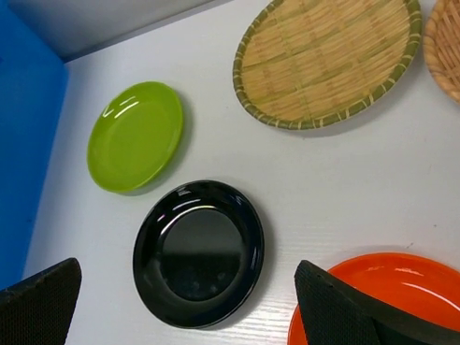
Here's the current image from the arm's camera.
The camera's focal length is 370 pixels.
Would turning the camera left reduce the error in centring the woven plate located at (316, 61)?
No.
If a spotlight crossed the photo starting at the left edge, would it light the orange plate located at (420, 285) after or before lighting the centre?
After.
